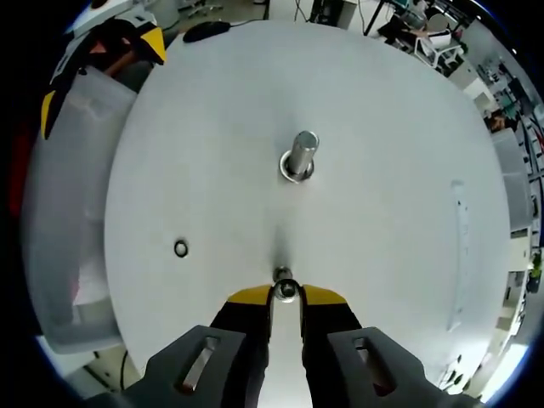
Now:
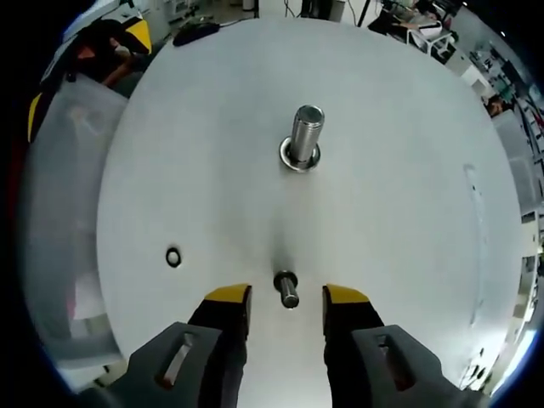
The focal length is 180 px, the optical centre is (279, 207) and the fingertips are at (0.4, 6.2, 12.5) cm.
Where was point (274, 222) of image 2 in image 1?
[272, 224]
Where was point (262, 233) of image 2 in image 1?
[262, 233]
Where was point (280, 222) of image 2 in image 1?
[278, 225]
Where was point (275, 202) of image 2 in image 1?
[274, 207]
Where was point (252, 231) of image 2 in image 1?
[253, 231]
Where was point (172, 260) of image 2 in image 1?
[179, 251]
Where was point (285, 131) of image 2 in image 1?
[284, 142]
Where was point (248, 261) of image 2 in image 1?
[248, 257]
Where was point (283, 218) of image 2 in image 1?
[280, 221]
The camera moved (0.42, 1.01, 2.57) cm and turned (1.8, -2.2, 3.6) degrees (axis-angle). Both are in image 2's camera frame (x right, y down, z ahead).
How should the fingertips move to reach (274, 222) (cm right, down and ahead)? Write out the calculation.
Same point in image 1: (272, 224)
Lens distortion: small
Without the rotation = (272, 224) rotated by (-1.8, 2.2, -3.6) degrees = (280, 230)
Disparity in y = 230 − 222 = 8 px, too small to triangulate
Depth ≈ 15.1 cm
Right of the camera = (x − centre x) × depth ÷ focal length = (274 − 279) × 15.1 ÷ 180 = -0.4 cm
Down from the camera = (y − centre y) × depth ÷ focal length = (222 − 207) × 15.1 ÷ 180 = 1.3 cm
Offset = (right, down, depth) − fingertips = (-0.4, 1.3, 15.1) − (0.4, 6.2, 12.5) = (-0.8, -4.9, 2.6) cm
Is that point where the fingertips would close? no
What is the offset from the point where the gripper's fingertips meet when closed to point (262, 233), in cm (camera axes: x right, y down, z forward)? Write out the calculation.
Same point in image 1: (262, 233)
Lens distortion: small
Without the rotation = (262, 233) rotated by (-1.8, 2.2, -3.6) degrees = (271, 240)
Disparity in x = 271 − 262 = 9 px, too small to triangulate
Depth ≈ 14.9 cm
Right of the camera = (x − centre x) × depth ÷ focal length = (262 − 279) × 14.9 ÷ 180 = -1.4 cm
Down from the camera = (y − centre y) × depth ÷ focal length = (233 − 207) × 14.9 ÷ 180 = 2.2 cm
Offset = (right, down, depth) − fingertips = (-1.4, 2.2, 14.9) − (0.4, 6.2, 12.5) = (-1.8, -4.0, 2.4) cm
Is that point where the fingertips would close? no
